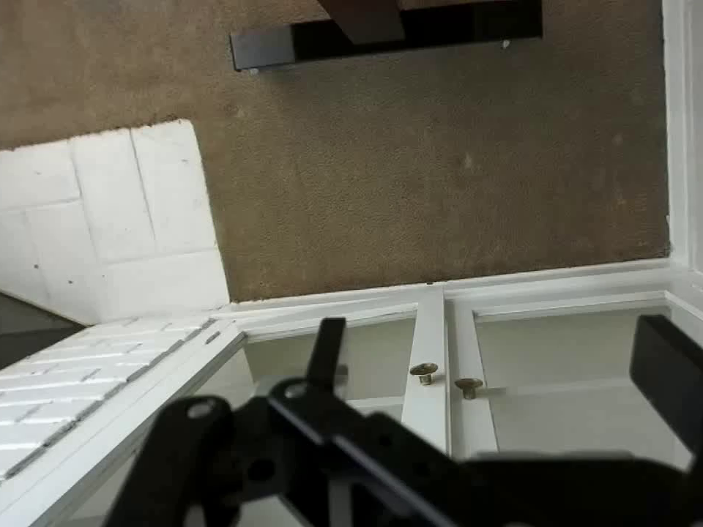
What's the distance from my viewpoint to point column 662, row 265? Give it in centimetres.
roughly 118.7 centimetres
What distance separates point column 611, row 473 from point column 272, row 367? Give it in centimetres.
roughly 131.9 centimetres
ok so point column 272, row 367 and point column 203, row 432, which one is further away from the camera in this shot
point column 272, row 367
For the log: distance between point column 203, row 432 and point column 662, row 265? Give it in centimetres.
roughly 131.5 centimetres
